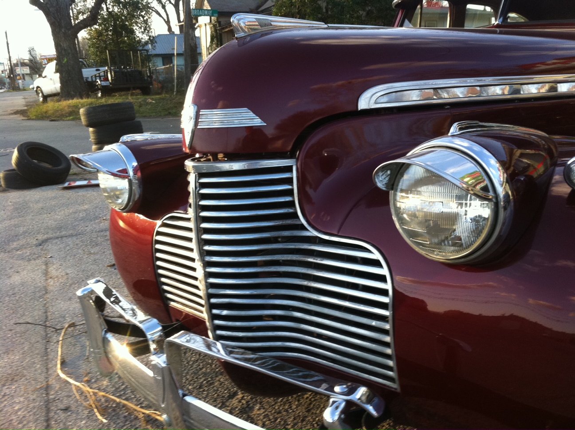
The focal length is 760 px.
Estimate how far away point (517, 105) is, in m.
1.323
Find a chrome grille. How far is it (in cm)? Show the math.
Position in the image: (280, 272)
Opposite edges: (187, 167), (395, 377)
Size in the image = √((395 − 187)² + (377 − 167)²) = 296 px
Physical size ≈ 50.0 cm
Distance from the camera = focal length × physical size / size in the image = 760 × 50.0 / 296 = 128.4 cm
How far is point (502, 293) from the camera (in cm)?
124.8
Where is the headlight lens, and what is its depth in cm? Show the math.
Position in the image: (440, 213)
Opposite edges: (394, 187), (485, 241)
Size in the image = √((485 − 394)² + (241 − 187)²) = 106 px
Physical size ≈ 17.3 cm
Distance from the camera = focal length × physical size / size in the image = 760 × 17.3 / 106 = 124.0 cm
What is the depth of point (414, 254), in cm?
126.4
